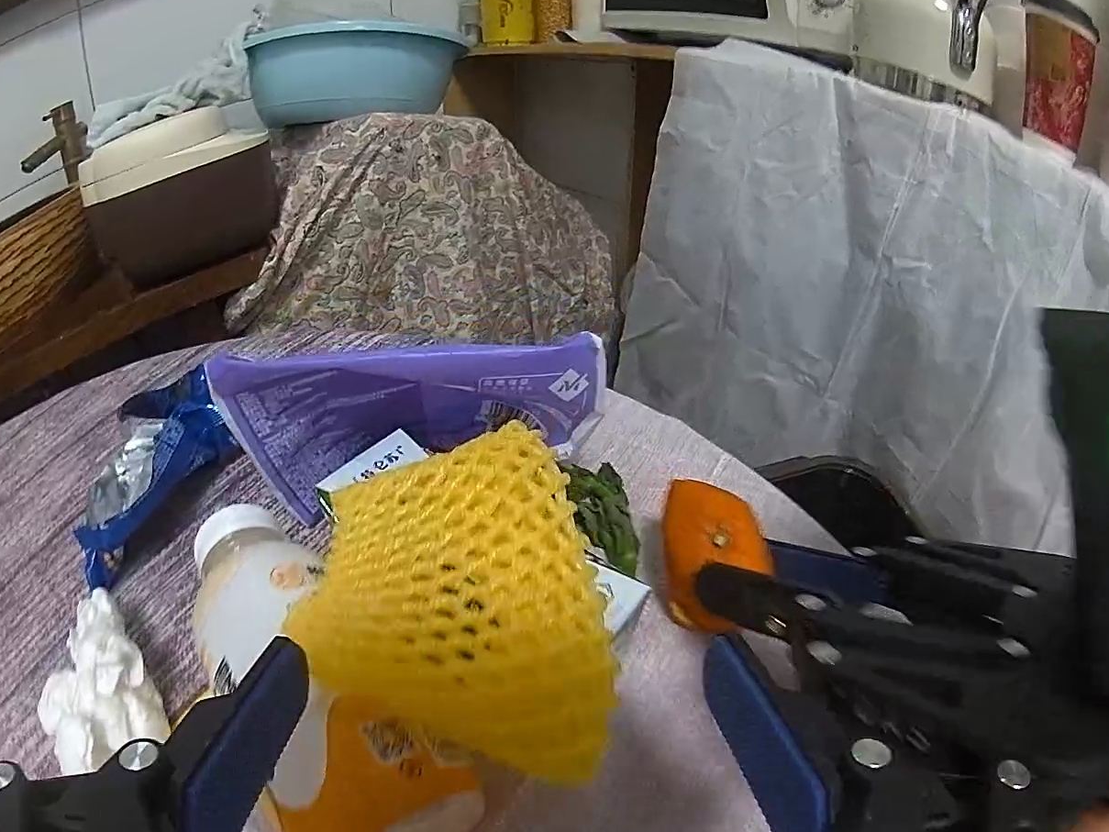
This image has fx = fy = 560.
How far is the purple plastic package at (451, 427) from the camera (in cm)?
23.0
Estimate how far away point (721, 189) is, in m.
0.547
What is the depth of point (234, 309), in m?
0.591
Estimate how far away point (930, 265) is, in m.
0.382
